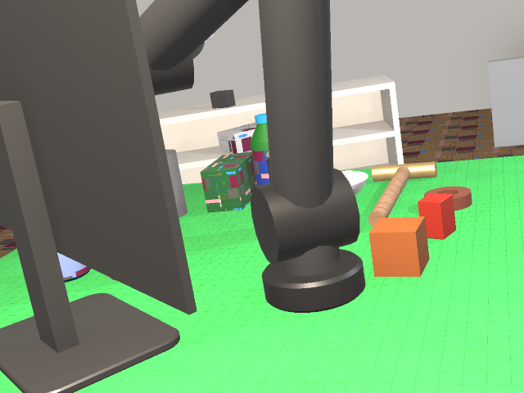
Which object lies further away from the lens, the hammer at (396,184) or the block at (399,246)?
=> The hammer.
Taking 1 metre as the threshold, is the spot at pixel (42,363) beyond it from the camera? Answer yes or no.
=> No.
Report the depth value at the box at (228,182).
=> 1.26 metres.
Measure how far the box at (228,182) and the hammer at (396,184) are from each other.
=> 0.29 metres.
What's the distance from my viewpoint to the spot at pixel (505,162)?
=> 1.29 metres.
